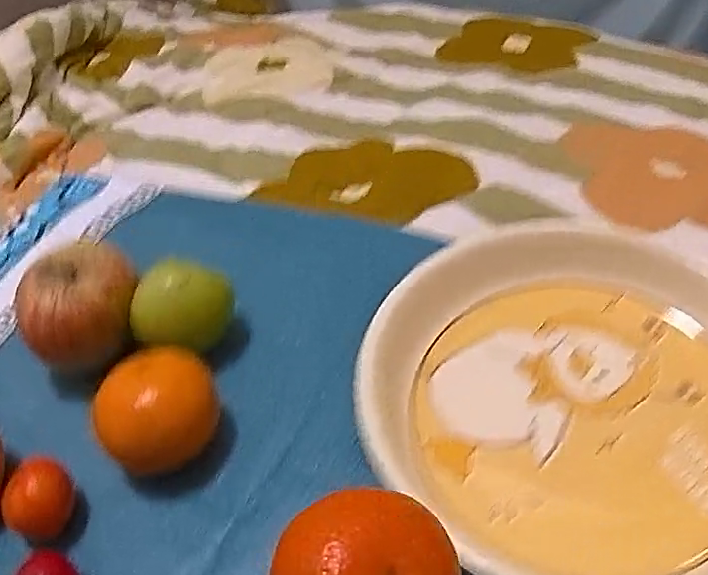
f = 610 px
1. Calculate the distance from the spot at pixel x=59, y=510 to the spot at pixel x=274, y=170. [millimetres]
663 mm
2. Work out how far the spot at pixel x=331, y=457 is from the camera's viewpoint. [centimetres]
25.2 cm
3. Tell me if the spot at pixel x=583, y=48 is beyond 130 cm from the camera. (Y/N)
N
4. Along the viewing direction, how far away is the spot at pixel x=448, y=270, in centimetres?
28.9 cm
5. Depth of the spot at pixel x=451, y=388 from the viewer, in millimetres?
265 mm
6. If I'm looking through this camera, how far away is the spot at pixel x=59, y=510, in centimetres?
22.9 cm
